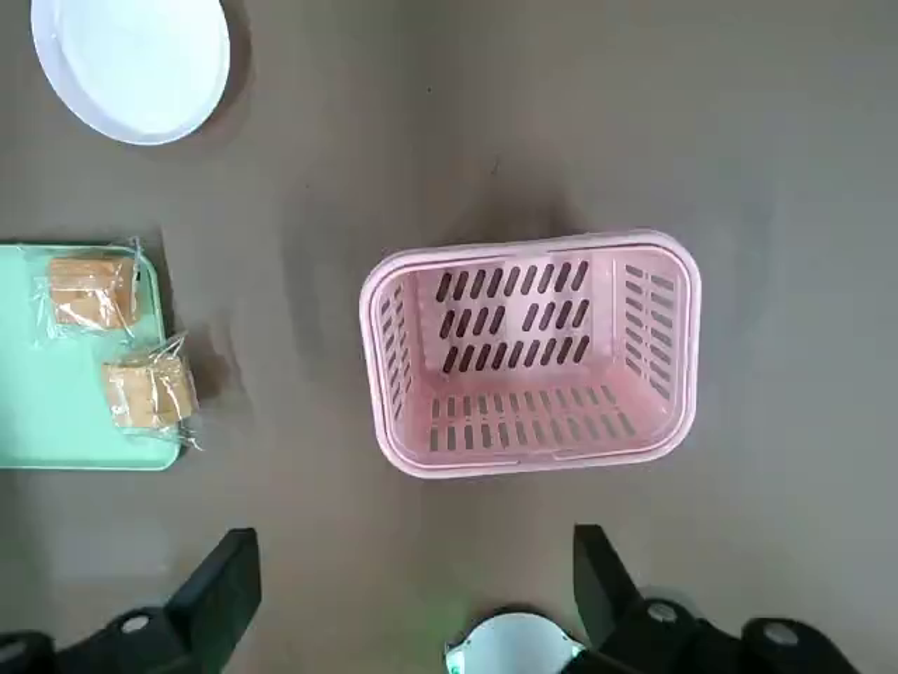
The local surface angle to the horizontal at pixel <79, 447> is 1°.
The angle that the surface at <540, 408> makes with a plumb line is 4°.
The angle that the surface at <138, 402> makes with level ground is 4°.
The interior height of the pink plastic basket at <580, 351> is 15.6 cm.
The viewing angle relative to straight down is 16°.
